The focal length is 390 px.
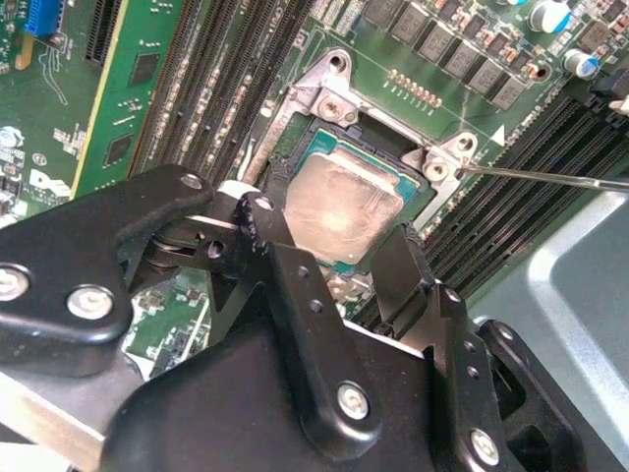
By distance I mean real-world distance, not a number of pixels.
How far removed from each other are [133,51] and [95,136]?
0.026 m

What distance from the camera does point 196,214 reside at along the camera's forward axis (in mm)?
99

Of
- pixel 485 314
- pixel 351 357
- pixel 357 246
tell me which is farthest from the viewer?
pixel 485 314

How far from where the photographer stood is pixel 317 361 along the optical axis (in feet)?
0.213

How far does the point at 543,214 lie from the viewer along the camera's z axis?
0.162 m

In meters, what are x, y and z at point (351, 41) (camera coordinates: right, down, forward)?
(0.013, -0.062, 0.125)

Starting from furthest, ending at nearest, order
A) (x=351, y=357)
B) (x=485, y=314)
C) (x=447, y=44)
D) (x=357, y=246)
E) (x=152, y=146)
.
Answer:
(x=485, y=314), (x=357, y=246), (x=152, y=146), (x=447, y=44), (x=351, y=357)

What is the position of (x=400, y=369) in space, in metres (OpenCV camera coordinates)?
(0.019, 0.029, 0.083)

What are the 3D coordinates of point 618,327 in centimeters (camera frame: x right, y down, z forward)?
(10.8, 3.3, 13.6)

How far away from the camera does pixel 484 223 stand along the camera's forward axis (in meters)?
0.164

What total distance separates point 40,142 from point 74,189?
0.046 meters

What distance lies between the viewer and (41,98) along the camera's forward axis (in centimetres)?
13.7

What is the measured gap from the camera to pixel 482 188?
6.14 inches

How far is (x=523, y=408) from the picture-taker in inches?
3.69

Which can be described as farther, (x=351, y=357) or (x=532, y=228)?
(x=532, y=228)

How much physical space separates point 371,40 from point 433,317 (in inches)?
3.47

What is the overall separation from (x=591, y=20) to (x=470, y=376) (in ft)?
0.387

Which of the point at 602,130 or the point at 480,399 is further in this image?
the point at 602,130

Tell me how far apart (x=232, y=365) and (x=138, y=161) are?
0.110 meters

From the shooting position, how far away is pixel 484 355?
3.65 inches

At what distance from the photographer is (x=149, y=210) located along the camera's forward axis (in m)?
0.084

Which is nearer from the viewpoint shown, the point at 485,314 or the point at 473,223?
the point at 473,223

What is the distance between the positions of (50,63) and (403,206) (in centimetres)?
13.7
